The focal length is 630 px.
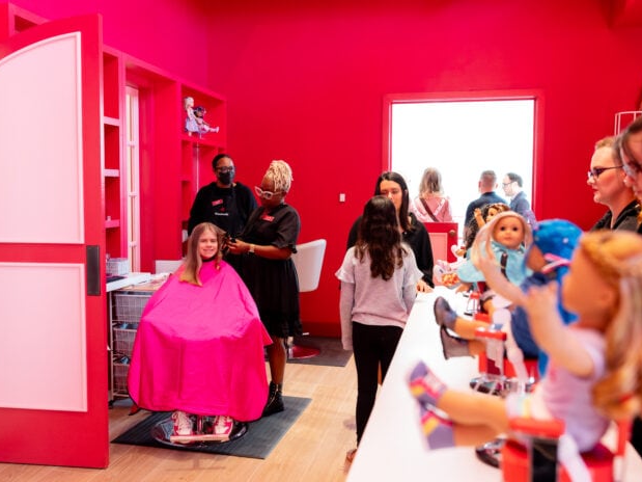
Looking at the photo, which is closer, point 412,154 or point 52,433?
point 52,433

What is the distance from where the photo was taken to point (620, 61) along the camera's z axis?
5465mm

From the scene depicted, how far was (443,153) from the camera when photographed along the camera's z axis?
7017 millimetres

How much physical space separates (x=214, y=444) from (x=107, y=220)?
64.1 inches

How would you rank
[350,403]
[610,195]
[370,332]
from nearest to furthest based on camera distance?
[610,195] < [370,332] < [350,403]

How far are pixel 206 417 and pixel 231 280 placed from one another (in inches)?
29.9

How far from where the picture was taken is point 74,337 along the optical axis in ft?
9.95

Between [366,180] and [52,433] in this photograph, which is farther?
[366,180]

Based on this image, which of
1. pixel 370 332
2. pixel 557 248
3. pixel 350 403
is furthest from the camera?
pixel 350 403

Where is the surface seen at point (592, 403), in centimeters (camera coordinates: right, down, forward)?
(32, 19, 74)

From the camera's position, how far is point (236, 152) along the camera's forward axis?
6.25 meters

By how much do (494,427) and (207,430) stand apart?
8.97ft

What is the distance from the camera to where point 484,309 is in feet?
5.25

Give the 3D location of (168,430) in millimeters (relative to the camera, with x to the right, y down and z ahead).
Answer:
(-842, 1045, 3465)

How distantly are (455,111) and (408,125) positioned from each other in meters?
0.54

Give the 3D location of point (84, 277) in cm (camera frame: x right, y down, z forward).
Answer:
(-113, 18, 299)

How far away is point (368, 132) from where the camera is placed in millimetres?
5961

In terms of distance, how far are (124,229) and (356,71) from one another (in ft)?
9.29

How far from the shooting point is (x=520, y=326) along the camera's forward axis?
1.15 metres

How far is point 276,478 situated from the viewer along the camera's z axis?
2965 millimetres

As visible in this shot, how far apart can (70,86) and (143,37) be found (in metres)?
2.29

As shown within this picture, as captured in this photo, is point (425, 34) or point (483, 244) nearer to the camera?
point (483, 244)

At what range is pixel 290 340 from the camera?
5.51 meters
